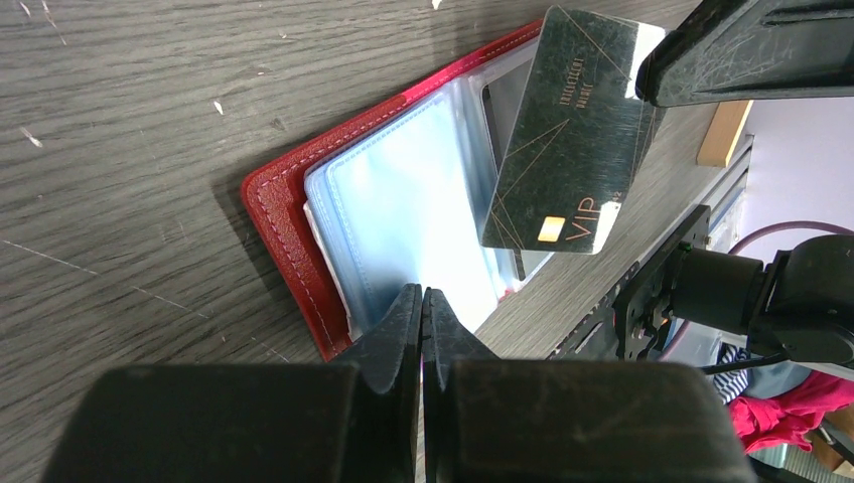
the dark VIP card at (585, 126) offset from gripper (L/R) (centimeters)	5.7 right
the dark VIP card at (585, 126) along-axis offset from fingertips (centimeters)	4.4
